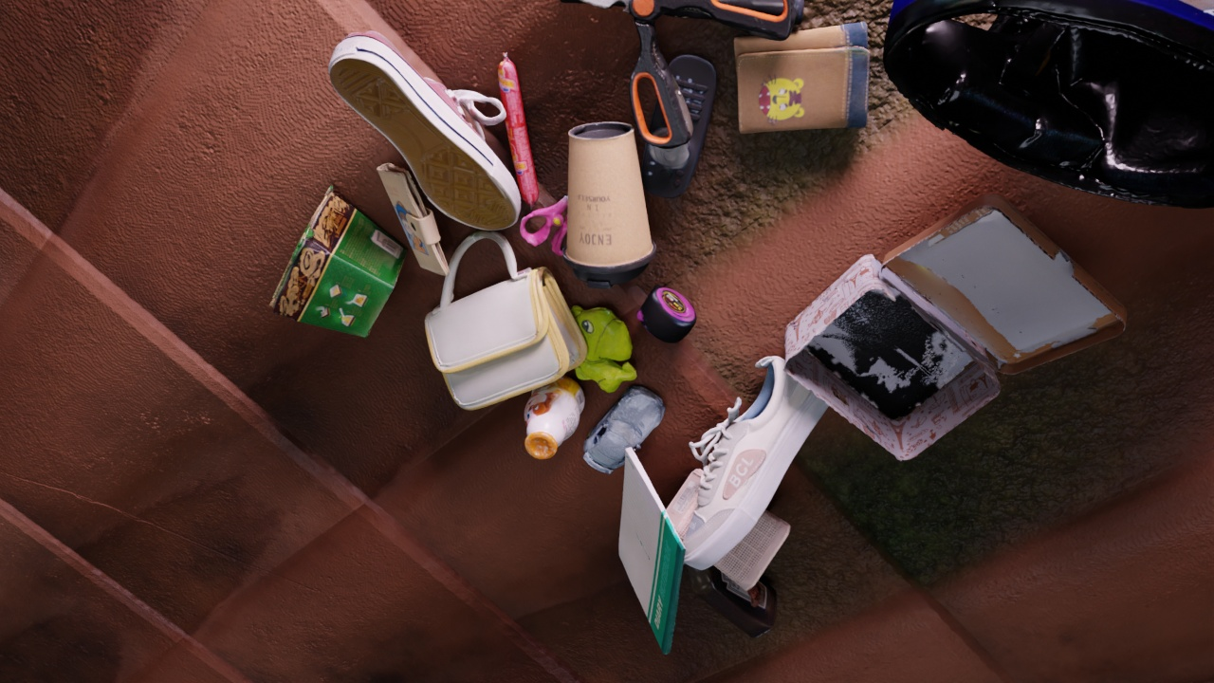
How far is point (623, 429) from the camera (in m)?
0.99
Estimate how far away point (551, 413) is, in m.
0.94
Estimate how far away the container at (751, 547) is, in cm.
100.3
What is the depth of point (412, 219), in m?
0.88
